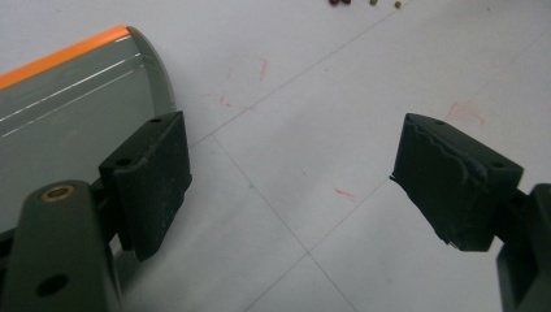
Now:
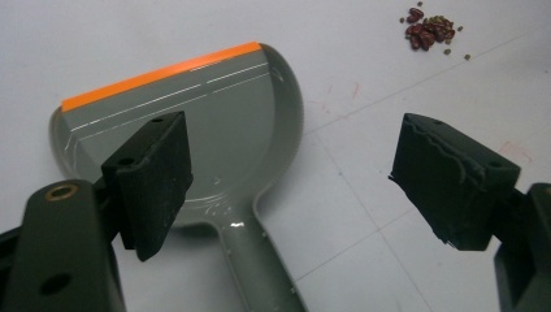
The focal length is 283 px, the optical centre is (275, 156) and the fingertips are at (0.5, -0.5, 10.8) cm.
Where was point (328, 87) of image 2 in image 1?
[226, 71]
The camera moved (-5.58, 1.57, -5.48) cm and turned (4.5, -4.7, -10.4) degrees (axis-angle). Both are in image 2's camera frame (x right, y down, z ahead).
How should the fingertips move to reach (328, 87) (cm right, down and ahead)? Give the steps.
Same point in image 1: (226, 71)
Lens distortion: small
With the camera's turn undone = (226, 71) rotated by (-4.5, 4.7, 10.4) degrees = (264, 90)
Disparity in x = 264 - 328 = -64 px
Pixels from centre = 264 - 275 = -11 px
Depth = (focal length * move right - pixels from centre * move ahead) / disparity = (283 * (-5.58) - (-11) * (-5.48)) / (-64) = (-1579.14 - 60.28) / (-64) = -1639.42 / (-64) = 25.6 cm
Right of the camera = (x - centre x) * depth / focal length = (328 - 275) * 25.6 / 283 = 4.8 cm
Down from the camera = (y - centre y) * depth / focal length = (87 - 156) * 25.6 / 283 = -6.2 cm
From the fingertips = (right, down, depth) - fingertips = (4.8, -6.2, 25.6) - (0.5, -0.5, 10.8) = (4.3, -5.7, 14.8) cm
Between the fingers? no
